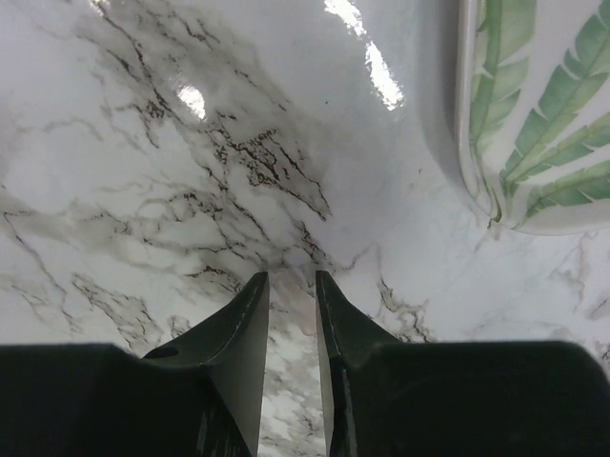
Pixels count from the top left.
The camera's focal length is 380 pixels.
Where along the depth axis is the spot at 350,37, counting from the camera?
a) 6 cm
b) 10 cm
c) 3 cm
b) 10 cm
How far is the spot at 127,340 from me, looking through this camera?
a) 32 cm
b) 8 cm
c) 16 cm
c) 16 cm
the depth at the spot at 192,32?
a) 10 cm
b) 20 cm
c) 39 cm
a) 10 cm
